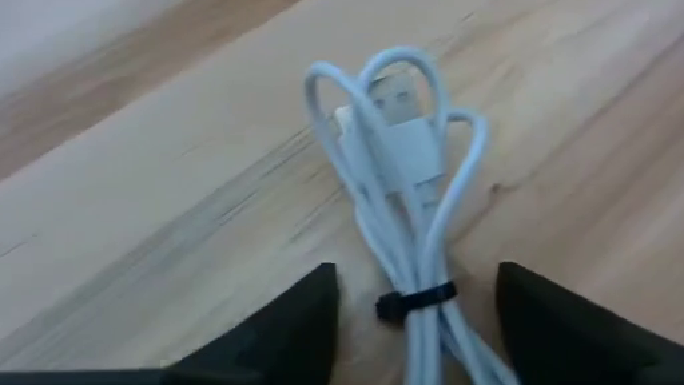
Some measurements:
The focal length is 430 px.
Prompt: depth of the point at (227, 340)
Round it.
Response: 7 centimeters

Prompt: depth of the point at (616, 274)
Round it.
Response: 10 centimeters

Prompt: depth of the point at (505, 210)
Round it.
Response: 11 centimeters

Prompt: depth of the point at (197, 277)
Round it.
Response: 11 centimeters

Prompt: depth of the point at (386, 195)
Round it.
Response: 10 centimeters

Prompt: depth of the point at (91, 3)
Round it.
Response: 15 centimeters

